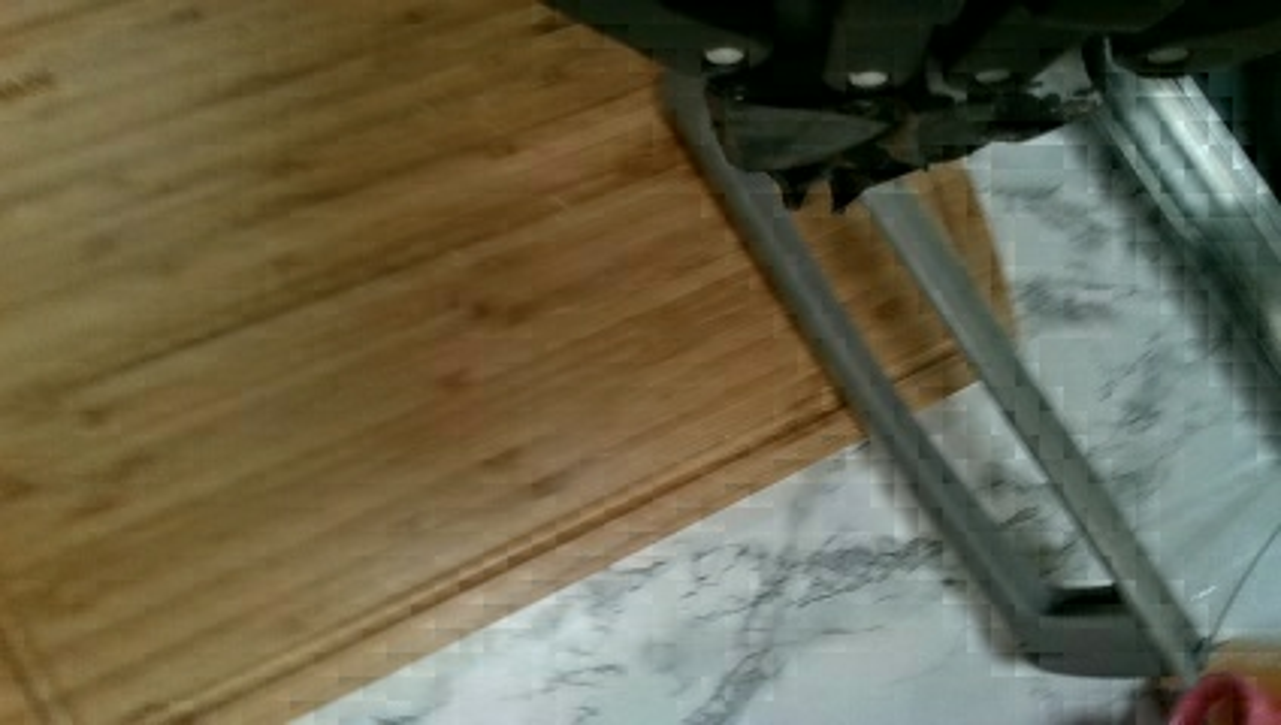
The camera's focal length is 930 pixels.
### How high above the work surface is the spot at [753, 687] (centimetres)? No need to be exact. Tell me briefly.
Its height is 0 centimeters.

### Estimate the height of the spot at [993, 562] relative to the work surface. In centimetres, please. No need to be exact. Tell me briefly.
It's 4 centimeters up.

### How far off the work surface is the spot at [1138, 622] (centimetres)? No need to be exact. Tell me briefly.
It's 8 centimeters up.

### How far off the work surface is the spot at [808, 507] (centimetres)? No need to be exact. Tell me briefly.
Its height is 0 centimeters.

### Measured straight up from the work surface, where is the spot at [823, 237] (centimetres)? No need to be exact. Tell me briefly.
Its height is 2 centimeters.

